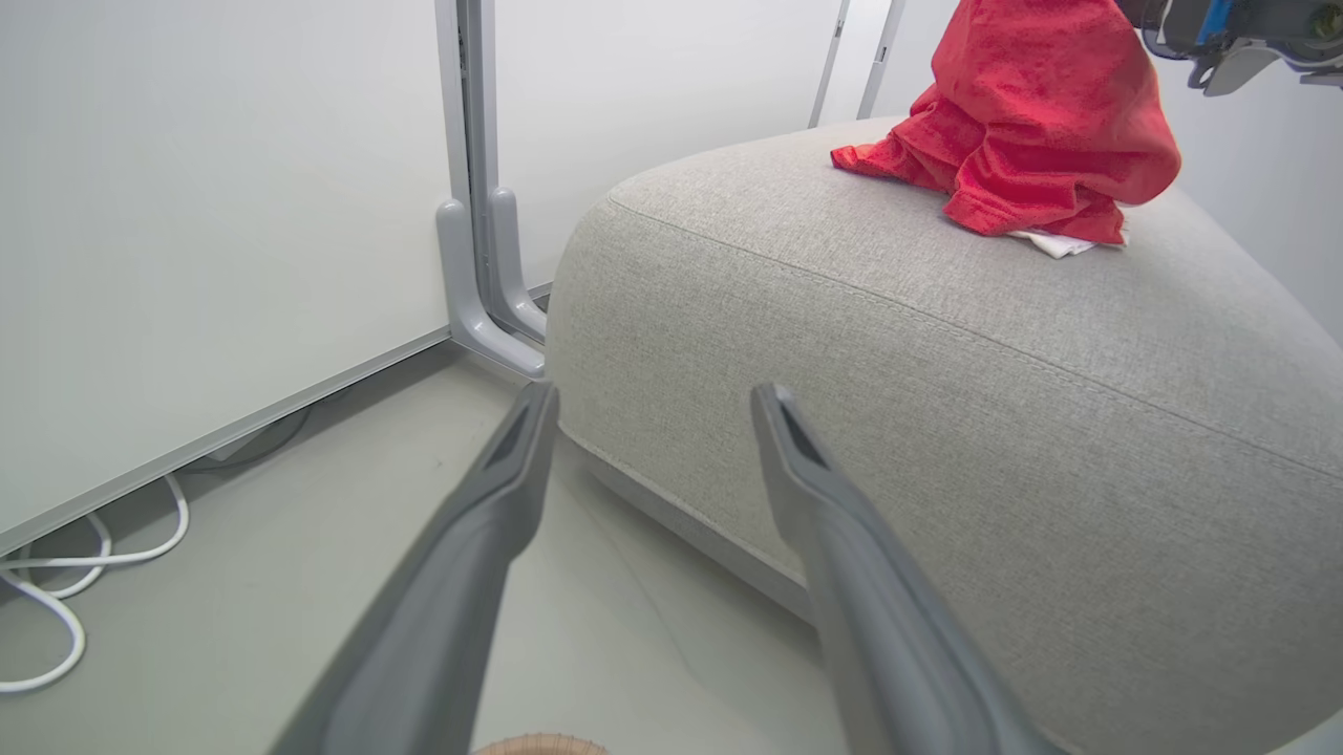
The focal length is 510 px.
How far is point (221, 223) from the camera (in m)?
0.42
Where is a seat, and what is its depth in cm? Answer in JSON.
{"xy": [943, 419], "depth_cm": 27.7}
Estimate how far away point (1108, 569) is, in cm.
25.0
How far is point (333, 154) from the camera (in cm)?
47.0
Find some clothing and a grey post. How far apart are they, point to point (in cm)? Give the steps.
Clothing: at (1040, 137), depth ≈ 30.8 cm
Grey post: at (478, 158), depth ≈ 62.1 cm
Difference in the image plane ≈ 47.8 cm
Depth difference = 62.1 - 30.8 = 31.3 cm
Straight-line distance = √(difference in the image plane² + depth difference²) = √(47.8² + 31.3²) = 57.1 cm
